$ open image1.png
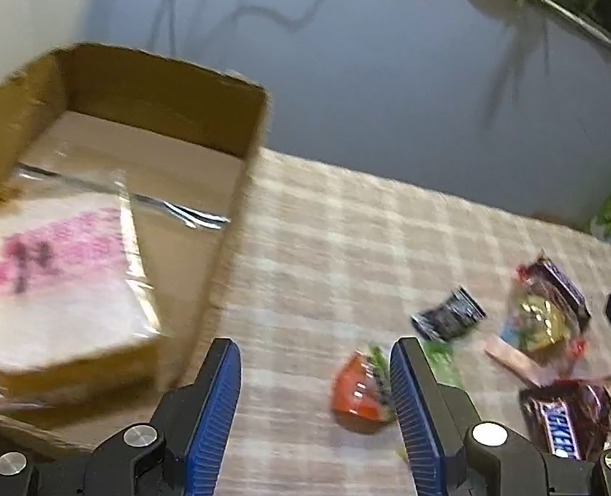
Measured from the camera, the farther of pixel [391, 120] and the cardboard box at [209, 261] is pixel [391, 120].
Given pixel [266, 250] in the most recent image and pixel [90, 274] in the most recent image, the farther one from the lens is pixel [266, 250] in the most recent image.
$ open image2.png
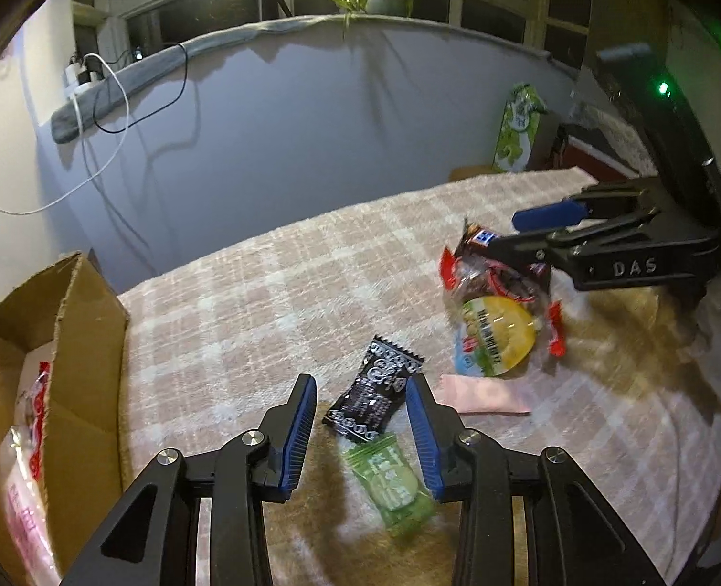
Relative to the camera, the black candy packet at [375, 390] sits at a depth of 130 mm.
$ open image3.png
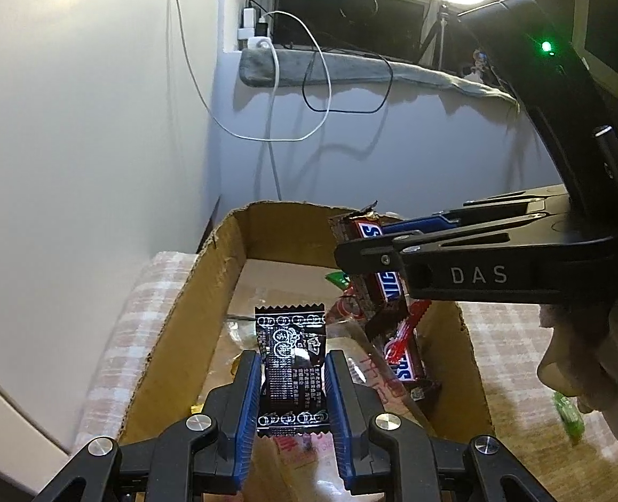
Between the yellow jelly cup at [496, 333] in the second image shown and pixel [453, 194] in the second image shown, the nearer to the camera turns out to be the yellow jelly cup at [496, 333] in the second image shown.
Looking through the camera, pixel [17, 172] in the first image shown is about 253 mm away.
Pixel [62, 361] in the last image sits 165 mm from the camera.
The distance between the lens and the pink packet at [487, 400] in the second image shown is 129 mm.
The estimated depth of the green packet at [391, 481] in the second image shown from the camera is 107 mm.
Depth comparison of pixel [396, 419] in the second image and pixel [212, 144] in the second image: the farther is pixel [212, 144] in the second image.
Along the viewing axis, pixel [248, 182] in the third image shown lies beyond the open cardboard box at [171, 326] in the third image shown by 541 mm.
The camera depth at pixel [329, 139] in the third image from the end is 817 mm.
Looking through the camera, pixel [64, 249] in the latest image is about 175 mm away.
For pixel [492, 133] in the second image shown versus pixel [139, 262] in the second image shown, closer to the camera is pixel [139, 262] in the second image shown.
